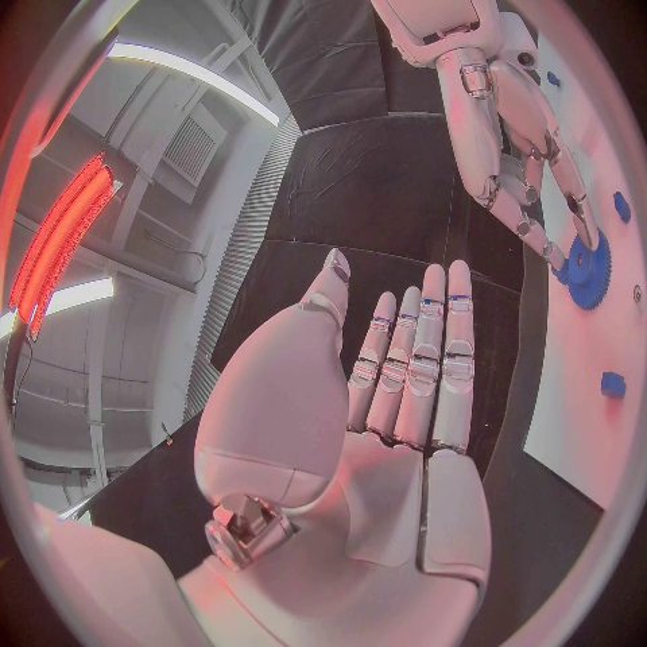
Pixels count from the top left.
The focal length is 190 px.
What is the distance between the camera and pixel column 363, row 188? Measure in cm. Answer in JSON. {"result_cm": 80.9}
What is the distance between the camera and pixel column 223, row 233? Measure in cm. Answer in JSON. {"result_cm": 134.6}
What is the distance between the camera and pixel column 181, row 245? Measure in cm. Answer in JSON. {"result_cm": 150.0}
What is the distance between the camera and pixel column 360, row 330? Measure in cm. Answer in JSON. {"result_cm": 70.0}
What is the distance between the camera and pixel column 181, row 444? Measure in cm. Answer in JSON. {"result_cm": 58.8}
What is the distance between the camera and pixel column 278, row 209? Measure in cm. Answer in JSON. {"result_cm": 105.0}
